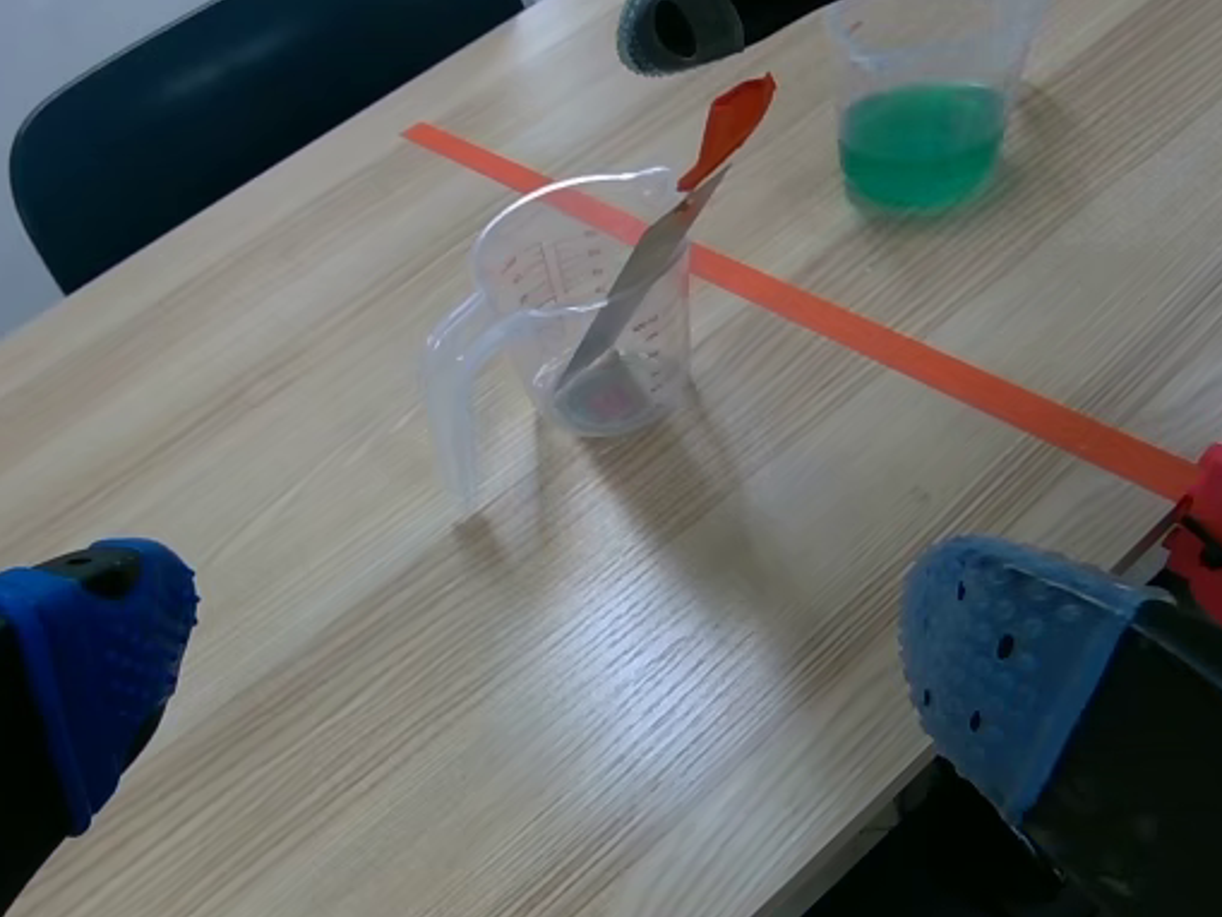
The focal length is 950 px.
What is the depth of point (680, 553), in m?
0.380
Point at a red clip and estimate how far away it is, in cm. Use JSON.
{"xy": [1199, 546], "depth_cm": 32.2}
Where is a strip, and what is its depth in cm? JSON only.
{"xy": [1076, 433], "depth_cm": 36.3}
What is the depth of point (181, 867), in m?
0.353
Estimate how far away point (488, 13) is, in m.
0.768
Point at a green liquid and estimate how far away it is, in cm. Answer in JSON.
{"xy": [915, 145], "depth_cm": 44.5}
